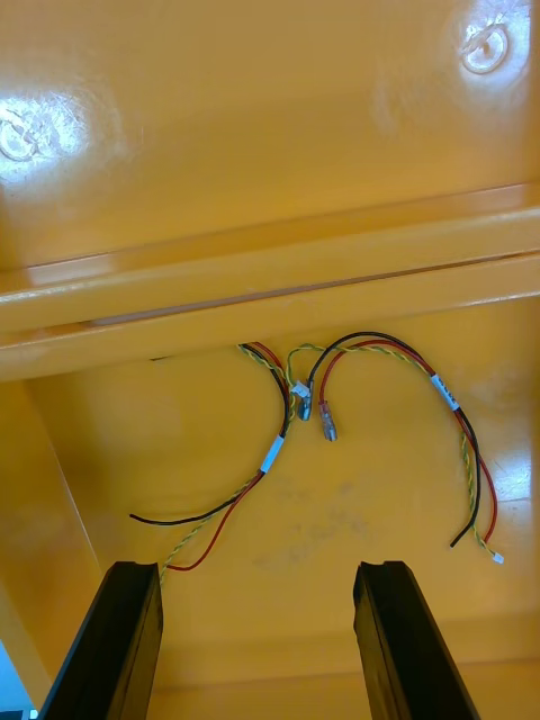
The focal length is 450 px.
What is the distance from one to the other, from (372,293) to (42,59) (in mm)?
173

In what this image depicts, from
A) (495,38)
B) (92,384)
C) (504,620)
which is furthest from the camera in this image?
(504,620)

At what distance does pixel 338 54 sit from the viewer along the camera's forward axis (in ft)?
0.604

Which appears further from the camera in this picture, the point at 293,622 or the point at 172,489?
the point at 293,622

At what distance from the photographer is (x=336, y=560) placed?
27.6 cm

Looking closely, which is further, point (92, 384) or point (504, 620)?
point (504, 620)

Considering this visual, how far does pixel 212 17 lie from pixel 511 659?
0.413 meters

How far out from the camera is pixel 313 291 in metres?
0.156

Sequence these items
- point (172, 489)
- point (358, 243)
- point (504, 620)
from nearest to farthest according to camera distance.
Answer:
point (358, 243) < point (172, 489) < point (504, 620)

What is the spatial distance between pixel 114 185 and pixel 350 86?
113 mm

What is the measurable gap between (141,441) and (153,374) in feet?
0.139

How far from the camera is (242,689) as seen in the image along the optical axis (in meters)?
0.314

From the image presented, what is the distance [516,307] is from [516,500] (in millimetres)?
117

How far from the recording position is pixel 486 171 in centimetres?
19.8

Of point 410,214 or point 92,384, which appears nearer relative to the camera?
point 410,214

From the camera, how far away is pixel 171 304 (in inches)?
6.25

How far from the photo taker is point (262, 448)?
24.9cm

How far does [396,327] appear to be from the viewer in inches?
8.83

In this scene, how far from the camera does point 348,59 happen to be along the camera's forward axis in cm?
18.5

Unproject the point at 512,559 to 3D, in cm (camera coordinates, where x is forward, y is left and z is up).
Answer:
(27.2, -15.6, -12.4)

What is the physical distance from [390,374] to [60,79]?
0.677 ft

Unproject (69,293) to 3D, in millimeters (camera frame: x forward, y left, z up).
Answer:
(159, 69, 24)

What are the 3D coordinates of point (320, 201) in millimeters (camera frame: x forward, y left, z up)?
(204, -28, 73)
